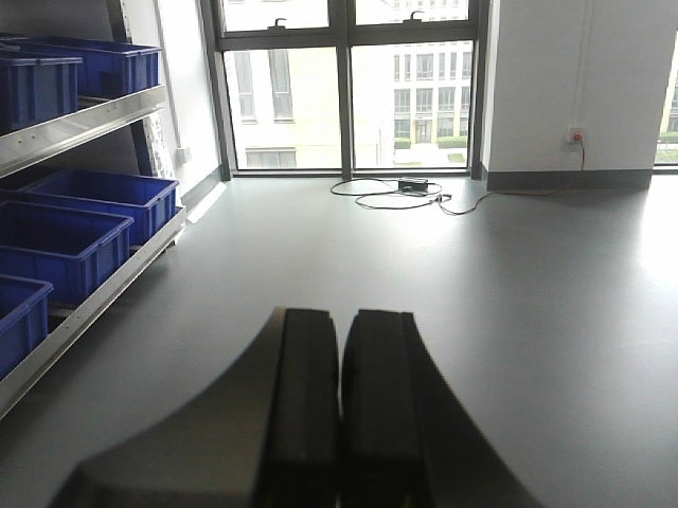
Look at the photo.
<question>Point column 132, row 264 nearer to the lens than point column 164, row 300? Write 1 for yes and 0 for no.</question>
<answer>0</answer>
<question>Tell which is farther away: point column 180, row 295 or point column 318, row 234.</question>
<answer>point column 318, row 234</answer>
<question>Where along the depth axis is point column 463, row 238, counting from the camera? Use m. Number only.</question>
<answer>2.16</answer>
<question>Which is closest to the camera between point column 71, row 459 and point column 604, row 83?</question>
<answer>point column 71, row 459</answer>
